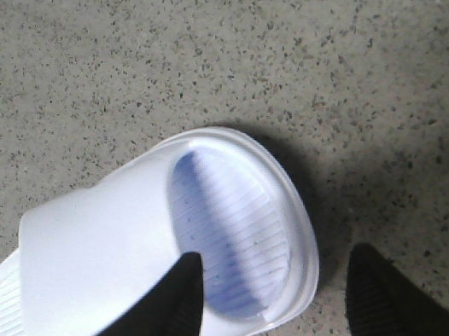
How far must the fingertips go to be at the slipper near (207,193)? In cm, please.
8.0 cm
